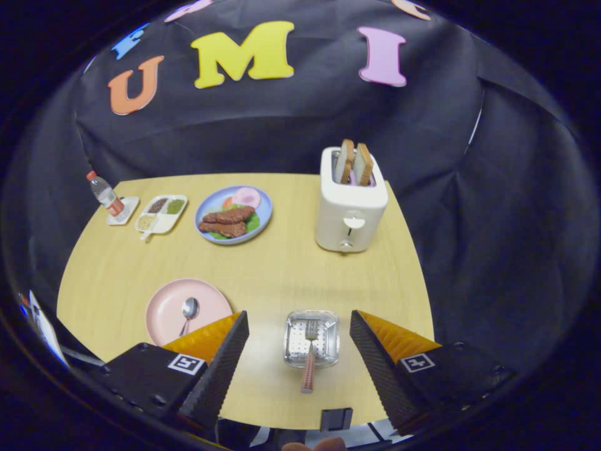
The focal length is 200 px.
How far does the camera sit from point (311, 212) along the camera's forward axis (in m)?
0.53

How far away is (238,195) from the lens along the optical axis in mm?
538

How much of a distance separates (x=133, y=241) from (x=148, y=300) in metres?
0.23

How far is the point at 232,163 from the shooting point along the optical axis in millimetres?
710

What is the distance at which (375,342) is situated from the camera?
0.09 m

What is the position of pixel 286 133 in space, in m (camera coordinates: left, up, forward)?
(0.048, 0.359, 0.621)

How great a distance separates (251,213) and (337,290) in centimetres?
28.9

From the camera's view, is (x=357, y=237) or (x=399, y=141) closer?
(x=357, y=237)

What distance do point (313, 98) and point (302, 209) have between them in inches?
16.29

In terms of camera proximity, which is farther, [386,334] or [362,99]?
[362,99]

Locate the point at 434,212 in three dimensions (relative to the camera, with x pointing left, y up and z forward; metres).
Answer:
(-0.631, 0.073, 0.800)

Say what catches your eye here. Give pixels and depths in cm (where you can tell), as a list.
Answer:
- pink plate (169,313): 31.4 cm
- toaster (350,203): 32.2 cm
- wire cutlery holder (312,338)

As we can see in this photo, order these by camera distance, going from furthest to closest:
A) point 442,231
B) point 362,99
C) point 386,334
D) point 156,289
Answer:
point 442,231 > point 362,99 > point 156,289 > point 386,334

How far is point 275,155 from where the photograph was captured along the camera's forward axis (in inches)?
27.23

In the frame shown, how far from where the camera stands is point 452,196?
673 millimetres

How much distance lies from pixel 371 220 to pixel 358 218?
26 mm

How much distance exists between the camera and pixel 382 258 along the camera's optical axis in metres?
0.43

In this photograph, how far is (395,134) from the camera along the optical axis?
1.943 ft
